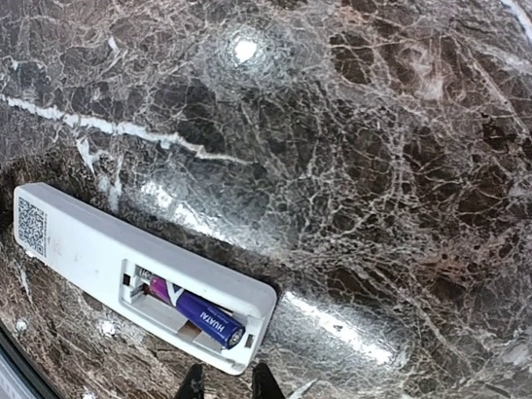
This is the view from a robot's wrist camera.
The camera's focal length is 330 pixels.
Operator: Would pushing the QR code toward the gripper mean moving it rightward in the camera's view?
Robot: Yes.
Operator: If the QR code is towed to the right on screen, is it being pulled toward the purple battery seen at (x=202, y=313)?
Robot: Yes.
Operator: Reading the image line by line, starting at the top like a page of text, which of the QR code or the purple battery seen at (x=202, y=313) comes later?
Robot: The purple battery.
